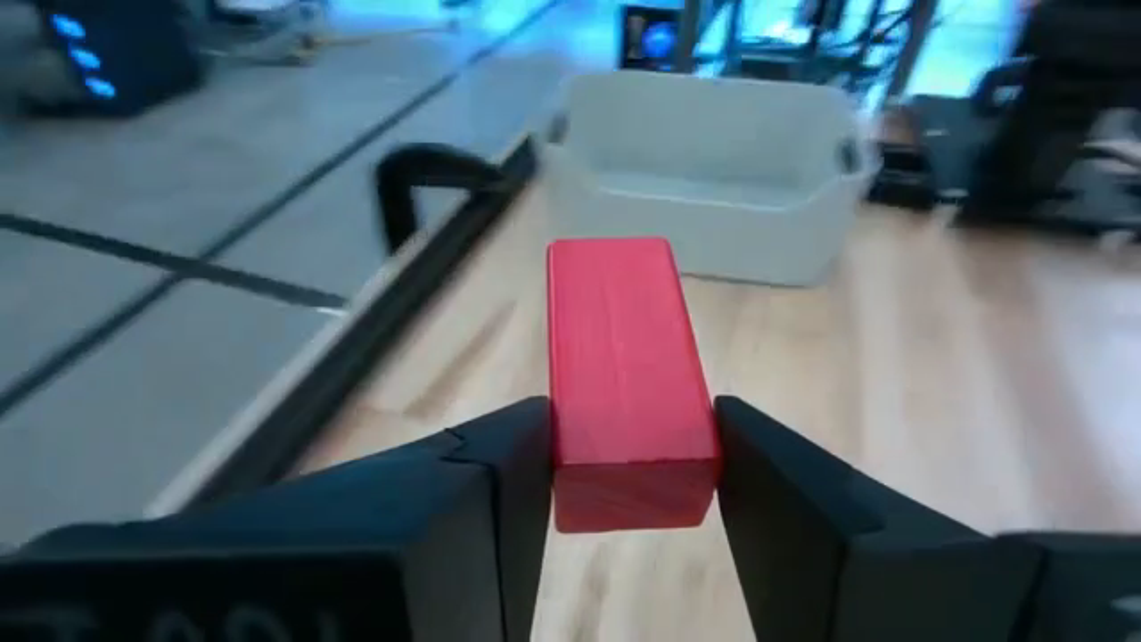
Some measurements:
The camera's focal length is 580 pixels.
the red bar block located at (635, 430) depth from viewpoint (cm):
10
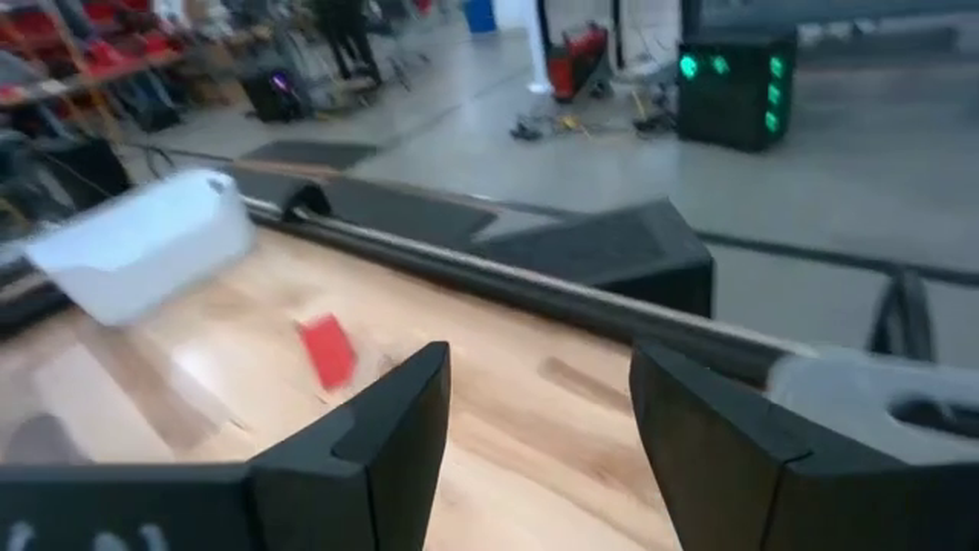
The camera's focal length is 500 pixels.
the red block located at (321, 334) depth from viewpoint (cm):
39
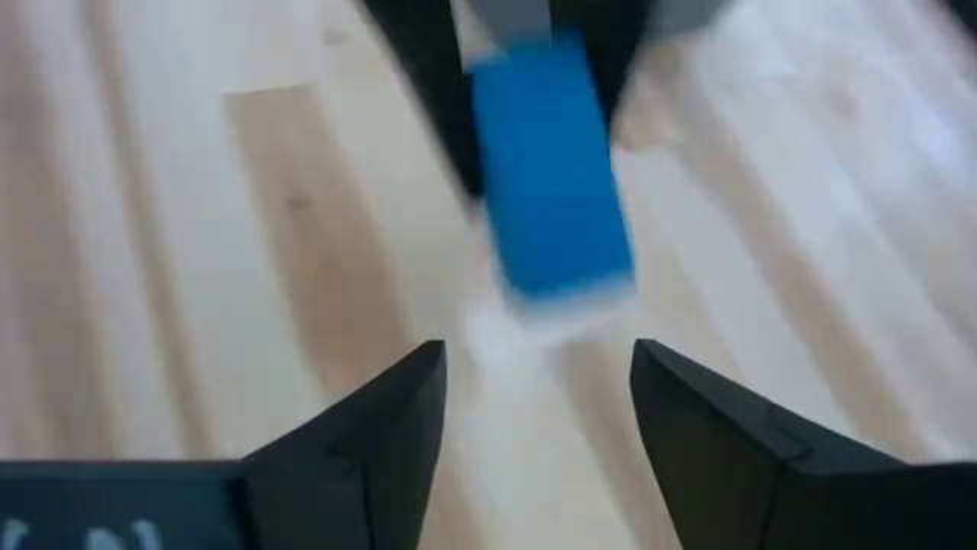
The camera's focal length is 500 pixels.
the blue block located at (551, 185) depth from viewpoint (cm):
12
